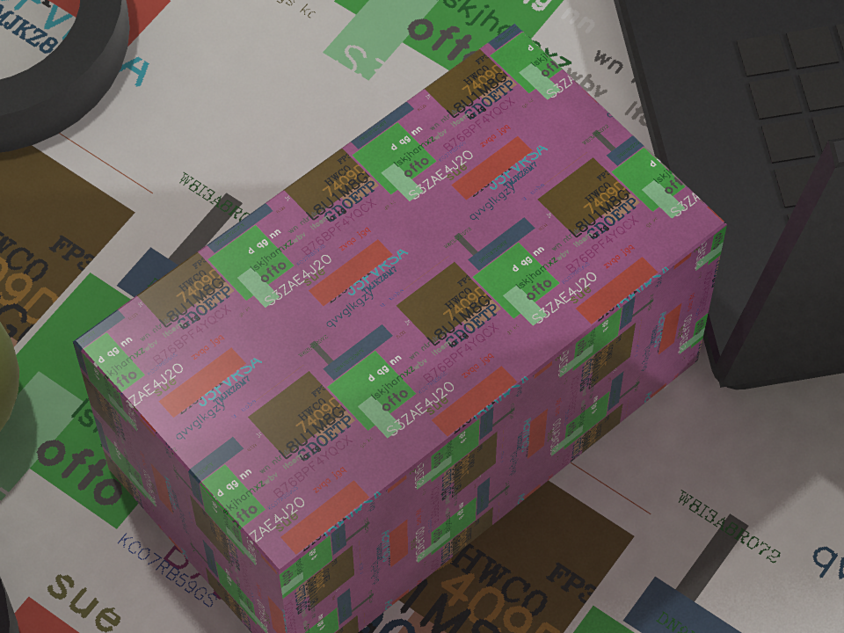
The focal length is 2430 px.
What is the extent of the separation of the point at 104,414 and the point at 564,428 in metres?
0.151

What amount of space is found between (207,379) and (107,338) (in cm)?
3.4

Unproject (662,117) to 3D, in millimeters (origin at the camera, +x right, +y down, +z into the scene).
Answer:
(88, -73, 889)

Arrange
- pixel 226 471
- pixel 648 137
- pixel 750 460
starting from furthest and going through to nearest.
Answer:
pixel 648 137 > pixel 750 460 > pixel 226 471

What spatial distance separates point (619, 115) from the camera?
0.904 m

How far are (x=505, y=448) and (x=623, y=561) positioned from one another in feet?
0.237

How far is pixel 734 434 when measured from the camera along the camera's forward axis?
0.842 m

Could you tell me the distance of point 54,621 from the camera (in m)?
0.811

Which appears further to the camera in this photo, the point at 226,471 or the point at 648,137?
the point at 648,137

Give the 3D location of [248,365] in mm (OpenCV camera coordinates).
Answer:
(-53, 15, 747)

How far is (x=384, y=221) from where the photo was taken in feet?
2.529

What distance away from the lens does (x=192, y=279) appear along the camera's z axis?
2.497 feet

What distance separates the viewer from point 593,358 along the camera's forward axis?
77.4 cm

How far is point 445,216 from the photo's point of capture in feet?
2.531

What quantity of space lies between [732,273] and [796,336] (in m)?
0.068

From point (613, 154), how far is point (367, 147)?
79mm

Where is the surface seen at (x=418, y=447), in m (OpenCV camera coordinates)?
(-0.001, 0.040, 0.734)

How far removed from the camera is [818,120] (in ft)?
2.911

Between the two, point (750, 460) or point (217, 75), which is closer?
point (750, 460)

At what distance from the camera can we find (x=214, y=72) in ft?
2.997

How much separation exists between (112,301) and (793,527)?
0.253 meters

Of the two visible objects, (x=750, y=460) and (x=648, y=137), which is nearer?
(x=750, y=460)

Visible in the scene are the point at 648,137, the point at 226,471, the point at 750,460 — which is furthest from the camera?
the point at 648,137
